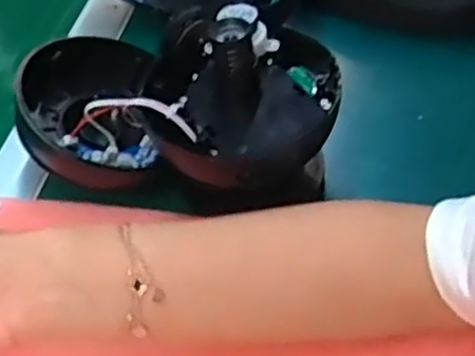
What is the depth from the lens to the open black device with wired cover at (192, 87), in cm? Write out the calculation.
Opposite edges: (18, 135), (342, 93)
Physical size across the line of sight ≈ 19.8 cm
Apparent size = √((342 - 18)² + (135 - 93)²) = 327 px
Focal length ≈ 710 px
Distance from the camera = focal length × physical size / apparent size = 710 × 19.8 / 327 = 43.0 cm
